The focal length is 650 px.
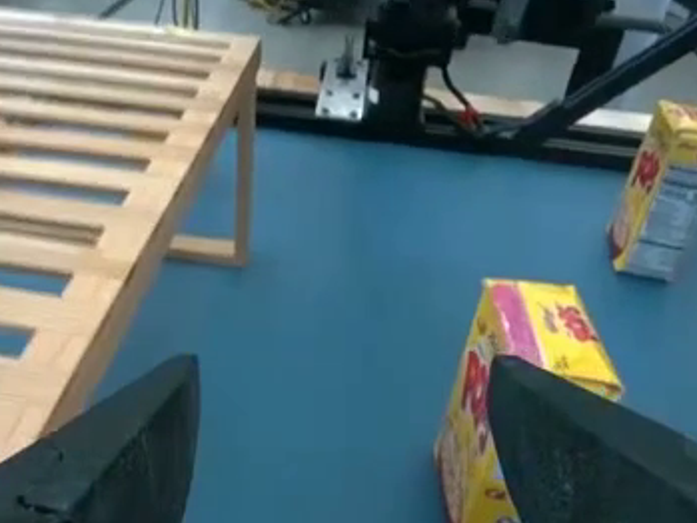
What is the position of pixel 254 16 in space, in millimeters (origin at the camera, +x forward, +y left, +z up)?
(3824, 565, 1455)

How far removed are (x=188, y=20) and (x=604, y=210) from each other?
973 mm

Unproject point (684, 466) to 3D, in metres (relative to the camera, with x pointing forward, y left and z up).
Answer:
(0.070, -0.035, -0.021)

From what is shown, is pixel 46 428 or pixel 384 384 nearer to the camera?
pixel 46 428

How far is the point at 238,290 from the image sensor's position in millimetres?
469

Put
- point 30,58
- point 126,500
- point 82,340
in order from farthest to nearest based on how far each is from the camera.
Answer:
point 30,58
point 82,340
point 126,500

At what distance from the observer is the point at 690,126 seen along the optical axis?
19.15 inches

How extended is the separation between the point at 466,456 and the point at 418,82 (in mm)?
462

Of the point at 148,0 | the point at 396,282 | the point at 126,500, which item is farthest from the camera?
the point at 148,0

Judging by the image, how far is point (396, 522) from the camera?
1.090 ft

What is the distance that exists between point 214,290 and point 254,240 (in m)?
0.072

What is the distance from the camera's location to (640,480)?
0.070 m

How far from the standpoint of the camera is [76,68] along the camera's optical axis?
1.080 ft

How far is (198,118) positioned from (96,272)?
0.414 feet

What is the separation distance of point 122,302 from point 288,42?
3.543 meters

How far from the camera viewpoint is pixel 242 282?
476mm

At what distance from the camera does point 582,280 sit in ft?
1.751

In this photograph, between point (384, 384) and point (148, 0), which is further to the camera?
point (148, 0)

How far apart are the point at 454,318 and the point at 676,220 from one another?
0.618ft

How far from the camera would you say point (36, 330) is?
0.567ft

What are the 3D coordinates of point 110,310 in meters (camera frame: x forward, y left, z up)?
(0.188, 0.071, -0.015)

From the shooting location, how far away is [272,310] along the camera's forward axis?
45.5cm

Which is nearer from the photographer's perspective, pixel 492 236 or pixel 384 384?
pixel 384 384
